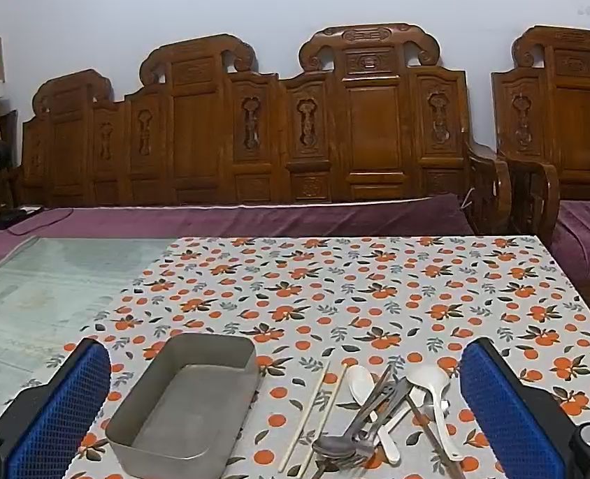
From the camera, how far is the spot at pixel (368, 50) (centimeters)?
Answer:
It's about 146.0 centimeters away.
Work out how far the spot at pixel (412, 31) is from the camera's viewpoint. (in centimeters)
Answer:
I'd estimate 139.7 centimeters.
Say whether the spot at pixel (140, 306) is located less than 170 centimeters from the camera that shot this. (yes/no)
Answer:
Yes.
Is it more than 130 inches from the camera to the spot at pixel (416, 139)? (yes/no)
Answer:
No.
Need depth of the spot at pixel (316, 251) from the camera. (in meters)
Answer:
The spot at pixel (316, 251) sits about 0.901 meters away.
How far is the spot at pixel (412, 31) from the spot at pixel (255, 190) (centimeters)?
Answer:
It's about 84.8 centimeters.
